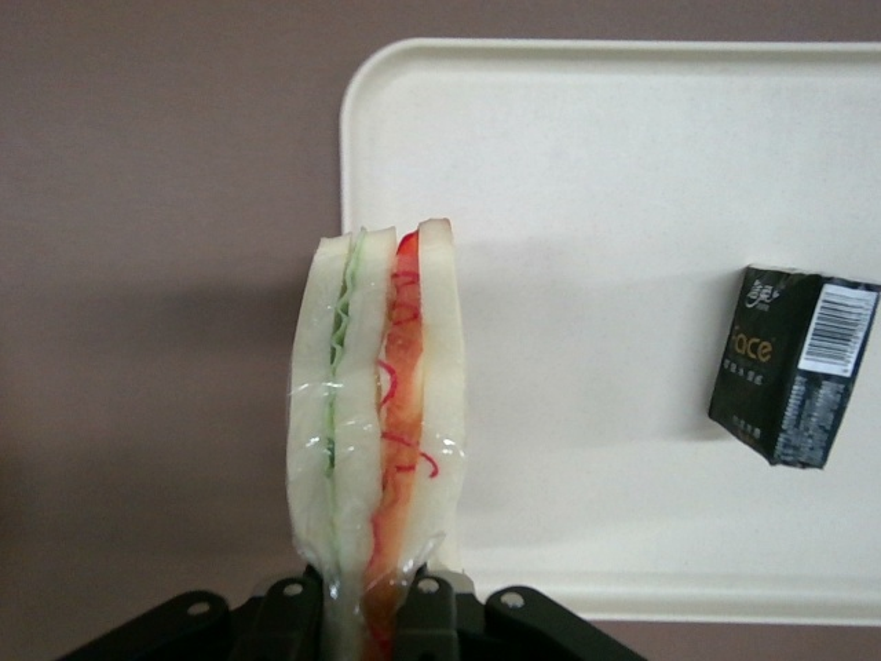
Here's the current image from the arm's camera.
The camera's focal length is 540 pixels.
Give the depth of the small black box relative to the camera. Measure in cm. 20.7 cm.
